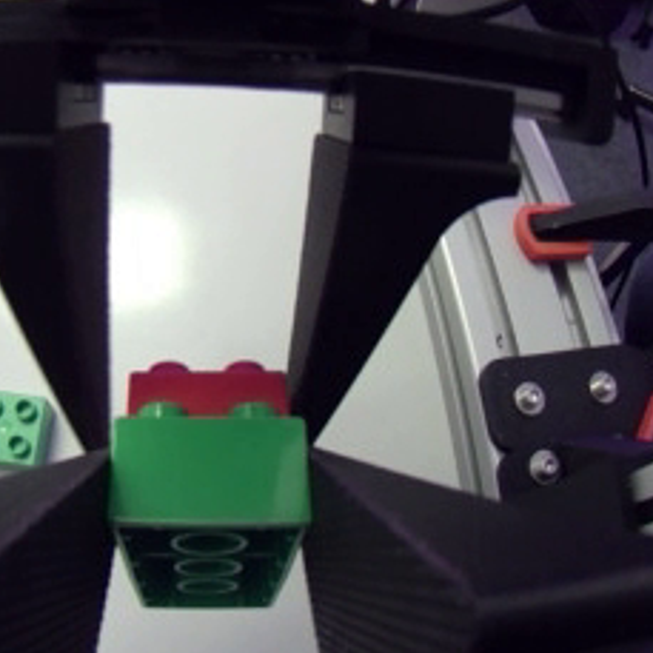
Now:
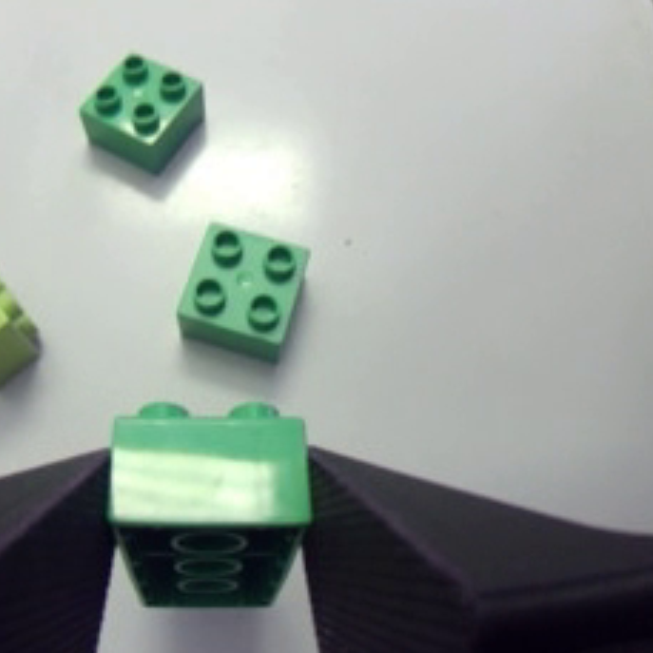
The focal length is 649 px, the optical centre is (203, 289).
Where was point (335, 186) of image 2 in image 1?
hidden
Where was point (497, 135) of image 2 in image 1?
[198, 270]
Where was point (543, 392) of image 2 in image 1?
hidden
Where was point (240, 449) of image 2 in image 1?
moved
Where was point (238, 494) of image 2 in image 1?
moved
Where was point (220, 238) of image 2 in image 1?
out of view
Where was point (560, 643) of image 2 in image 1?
on the gripper
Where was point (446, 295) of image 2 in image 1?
hidden
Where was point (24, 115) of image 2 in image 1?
out of view
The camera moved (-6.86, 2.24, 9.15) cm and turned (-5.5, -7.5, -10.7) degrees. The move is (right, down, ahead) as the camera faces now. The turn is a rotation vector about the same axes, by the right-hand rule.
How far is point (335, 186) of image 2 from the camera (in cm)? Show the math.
Same point in image 1: hidden, so can't triangulate
Depth: about 21.9 cm
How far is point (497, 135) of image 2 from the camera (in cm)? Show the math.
Same point in image 1: (198, 270)
Lens distortion: too large to triangulate
Depth: about 22.5 cm
